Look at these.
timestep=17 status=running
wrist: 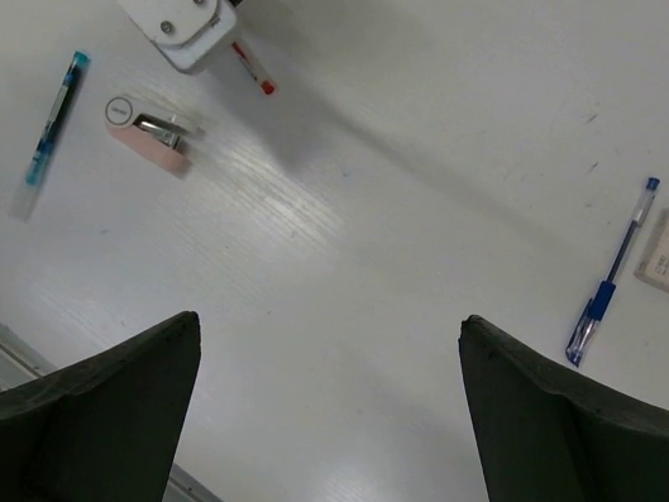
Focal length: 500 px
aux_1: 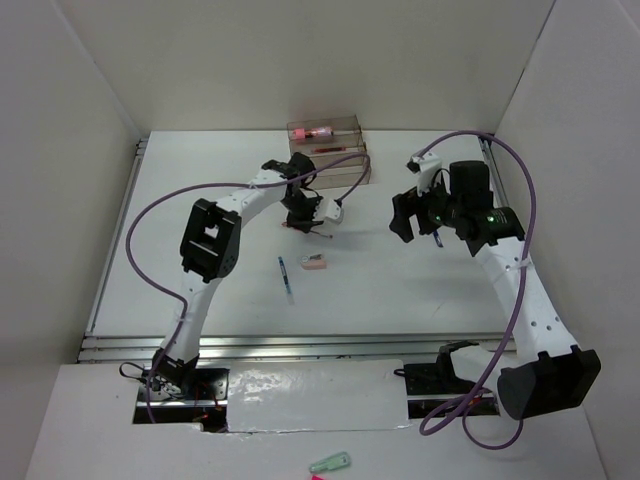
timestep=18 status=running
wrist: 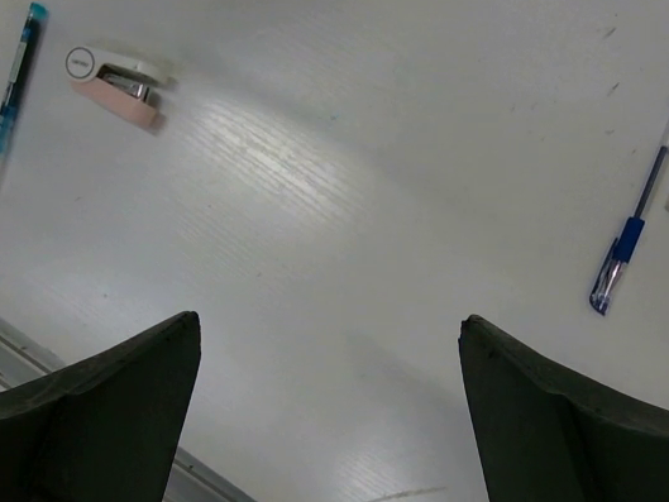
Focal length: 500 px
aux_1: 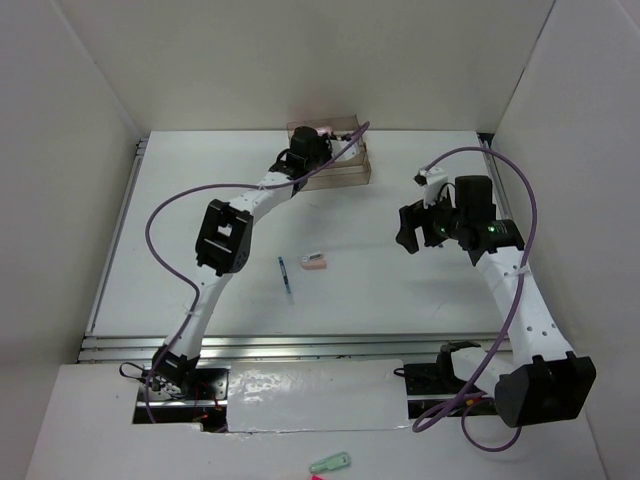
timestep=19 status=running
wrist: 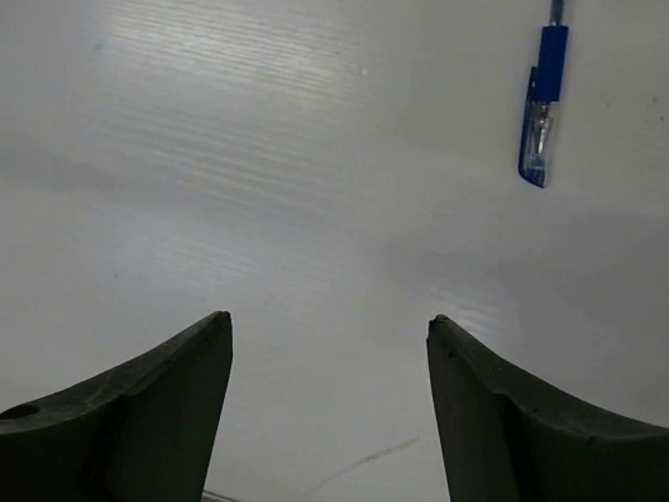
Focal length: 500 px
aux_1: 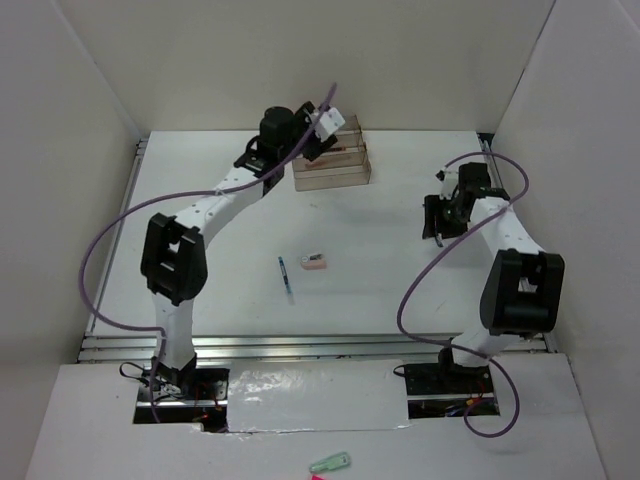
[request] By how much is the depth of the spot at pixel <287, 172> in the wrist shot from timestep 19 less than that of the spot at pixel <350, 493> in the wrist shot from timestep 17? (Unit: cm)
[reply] 12
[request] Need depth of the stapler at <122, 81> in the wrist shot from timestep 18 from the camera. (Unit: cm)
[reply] 34
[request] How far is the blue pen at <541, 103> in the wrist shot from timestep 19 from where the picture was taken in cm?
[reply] 21
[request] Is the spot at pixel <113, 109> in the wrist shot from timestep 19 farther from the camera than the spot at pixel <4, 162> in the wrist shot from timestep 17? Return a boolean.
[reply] False
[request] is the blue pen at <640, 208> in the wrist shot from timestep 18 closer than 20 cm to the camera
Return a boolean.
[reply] False
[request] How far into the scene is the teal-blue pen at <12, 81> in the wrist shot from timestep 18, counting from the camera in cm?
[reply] 37
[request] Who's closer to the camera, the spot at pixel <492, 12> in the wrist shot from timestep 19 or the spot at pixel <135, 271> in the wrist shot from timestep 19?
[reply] spot at pixel <492, 12> in the wrist shot from timestep 19
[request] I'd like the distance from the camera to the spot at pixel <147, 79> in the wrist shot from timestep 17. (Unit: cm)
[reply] 40
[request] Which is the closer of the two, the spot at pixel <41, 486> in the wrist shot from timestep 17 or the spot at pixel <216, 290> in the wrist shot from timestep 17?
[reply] spot at pixel <41, 486> in the wrist shot from timestep 17
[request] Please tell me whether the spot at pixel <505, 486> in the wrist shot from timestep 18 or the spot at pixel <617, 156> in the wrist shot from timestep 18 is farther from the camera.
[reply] spot at pixel <617, 156> in the wrist shot from timestep 18
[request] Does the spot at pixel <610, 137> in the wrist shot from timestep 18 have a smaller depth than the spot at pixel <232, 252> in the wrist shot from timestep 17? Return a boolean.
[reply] True
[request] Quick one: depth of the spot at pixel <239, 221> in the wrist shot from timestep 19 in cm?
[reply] 26
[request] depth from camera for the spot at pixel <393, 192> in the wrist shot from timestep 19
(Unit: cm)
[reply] 24
